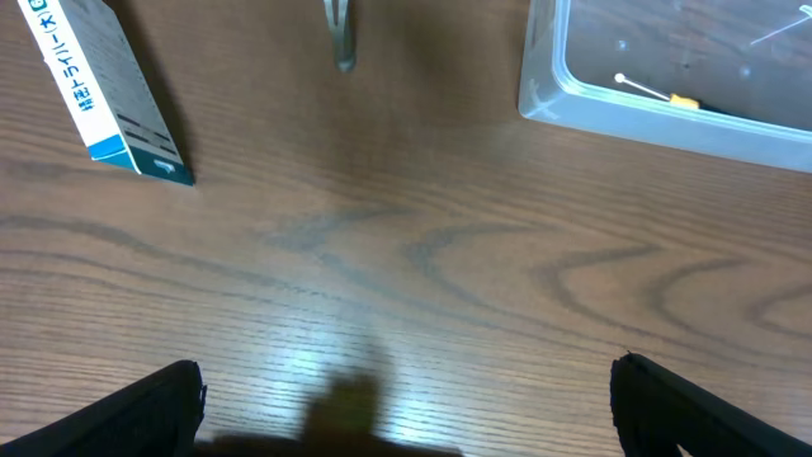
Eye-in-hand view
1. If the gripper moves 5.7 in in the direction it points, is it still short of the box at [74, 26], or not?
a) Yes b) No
a
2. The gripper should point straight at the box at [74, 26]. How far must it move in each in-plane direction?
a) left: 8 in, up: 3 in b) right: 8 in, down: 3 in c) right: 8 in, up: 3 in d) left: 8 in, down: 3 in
a
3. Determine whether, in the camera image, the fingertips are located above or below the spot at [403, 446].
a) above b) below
a
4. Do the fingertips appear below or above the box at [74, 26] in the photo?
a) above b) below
b
